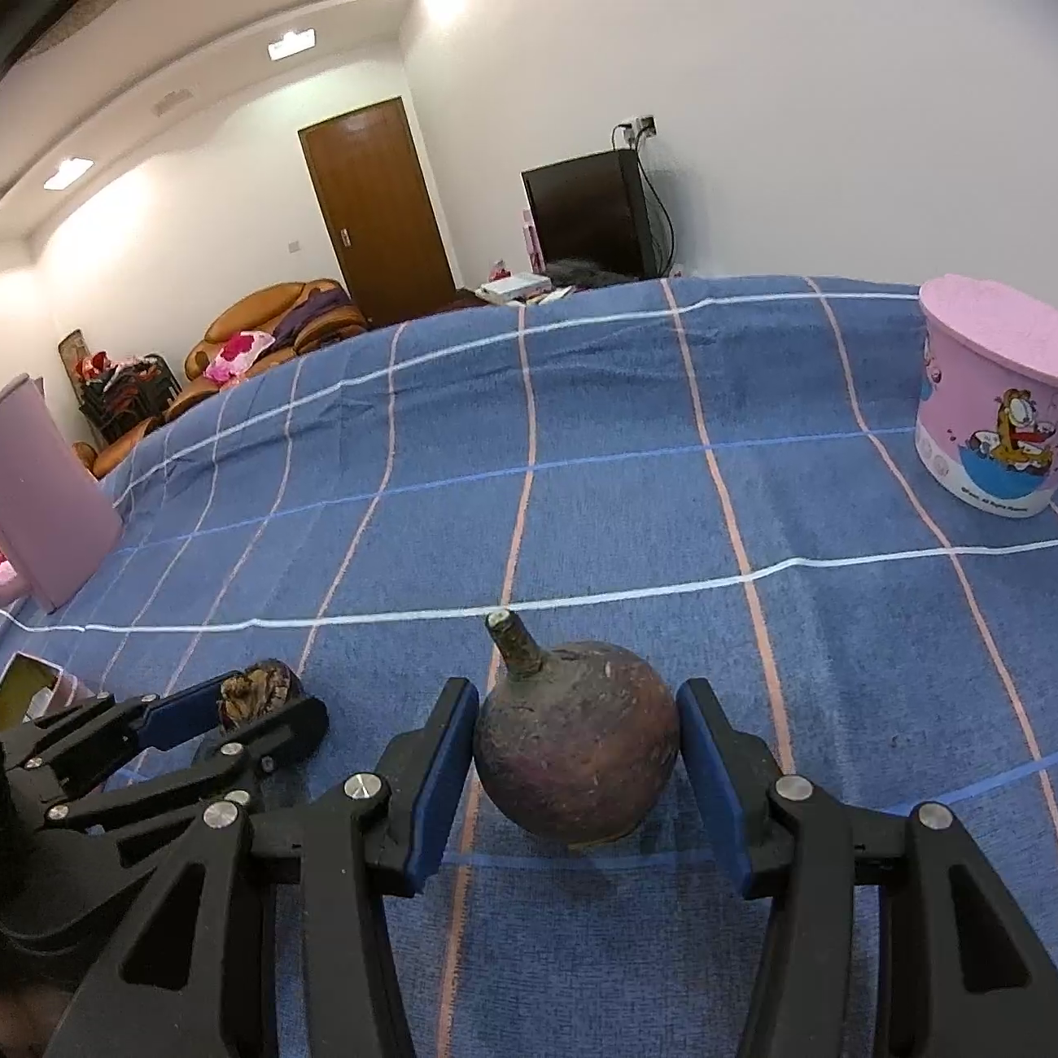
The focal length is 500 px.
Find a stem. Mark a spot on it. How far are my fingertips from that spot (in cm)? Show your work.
Where the fingertips would meet: pixel (578, 698), depth ≈ 12.9 cm
Stem: pixel (518, 646), depth ≈ 10.2 cm
Ahead = object depth − fingertip depth = 10.2 − 12.9 = -2.7 cm
Right of the fingertips ≈ -1.3 cm
Down from the fingertips ≈ -1.9 cm
Total distance = √(ahead² + right² + down²) = √((-2.7)² + (-1.3)² + (-1.9)²) = 3.5 cm
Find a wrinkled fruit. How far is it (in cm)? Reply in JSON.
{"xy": [259, 688], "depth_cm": 15.2}
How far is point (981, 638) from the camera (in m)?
0.13
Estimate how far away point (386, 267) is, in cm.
347.6
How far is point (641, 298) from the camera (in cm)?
26.4
